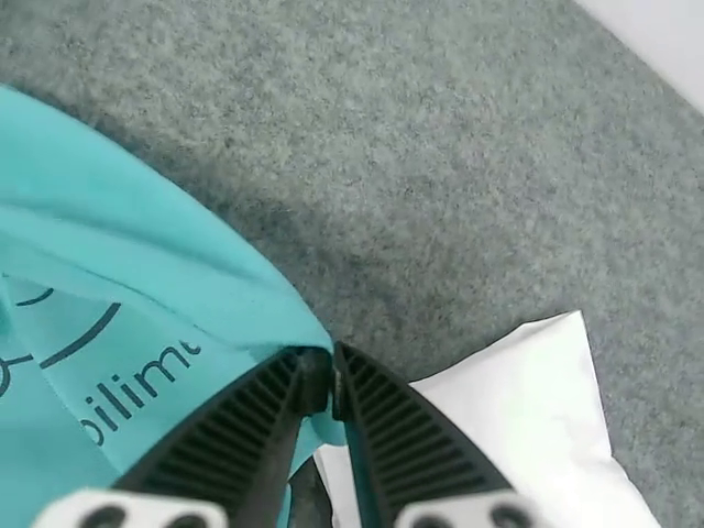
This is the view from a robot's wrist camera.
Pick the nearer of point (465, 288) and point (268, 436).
Point (268, 436).

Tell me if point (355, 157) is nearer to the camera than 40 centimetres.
Yes.

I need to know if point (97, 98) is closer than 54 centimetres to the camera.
Yes.

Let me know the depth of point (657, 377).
35.5 centimetres.

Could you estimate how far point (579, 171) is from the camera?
35.0 centimetres.

